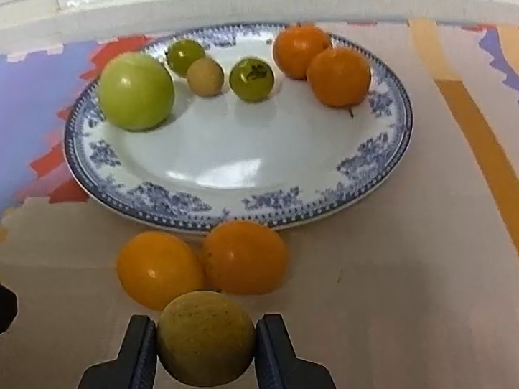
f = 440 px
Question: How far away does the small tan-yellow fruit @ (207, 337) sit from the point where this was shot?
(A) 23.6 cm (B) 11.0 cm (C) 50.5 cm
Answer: (B)

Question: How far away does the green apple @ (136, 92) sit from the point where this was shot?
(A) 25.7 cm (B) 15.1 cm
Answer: (A)

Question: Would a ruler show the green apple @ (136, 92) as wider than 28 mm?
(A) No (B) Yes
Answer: (B)

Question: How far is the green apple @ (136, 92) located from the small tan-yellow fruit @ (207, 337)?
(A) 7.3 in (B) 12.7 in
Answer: (A)

